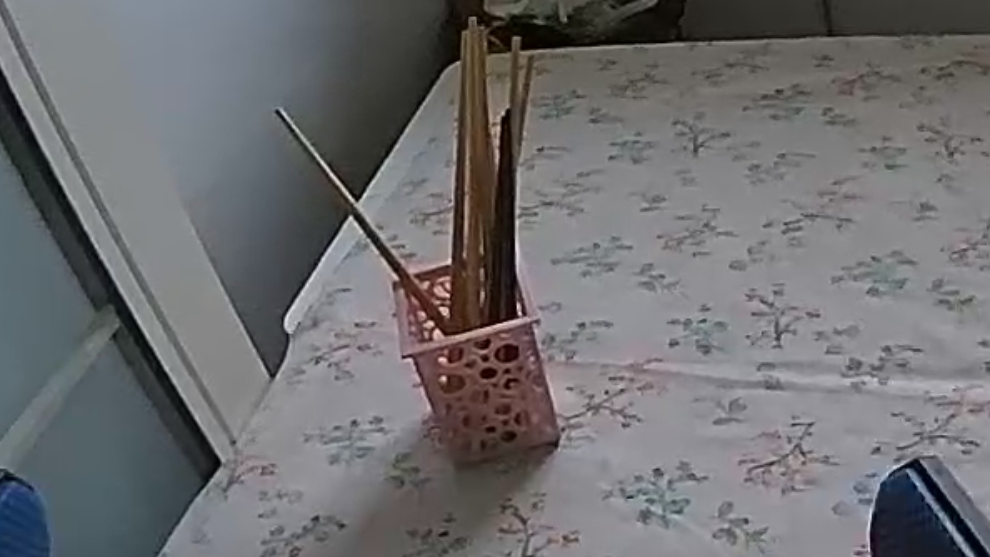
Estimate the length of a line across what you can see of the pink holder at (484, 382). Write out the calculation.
Real span ~ 6.8 cm
Edges: (420, 381), (540, 352)
Span in the image = sqrt((540 - 420)**2 + (381 - 352)**2) = 123 px
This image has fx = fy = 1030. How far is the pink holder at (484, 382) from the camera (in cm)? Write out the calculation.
Distance from the camera = focal length * real span / span in the image = 1030 * 6.8 / 123 = 56.9 cm
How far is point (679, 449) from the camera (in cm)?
56.9
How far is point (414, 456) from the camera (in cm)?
61.8
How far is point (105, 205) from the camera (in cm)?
57.6
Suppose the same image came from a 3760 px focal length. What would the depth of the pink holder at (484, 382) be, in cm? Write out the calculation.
Distance from the camera = focal length * real span / span in the image = 3760 * 6.8 / 123 = 207.9 cm
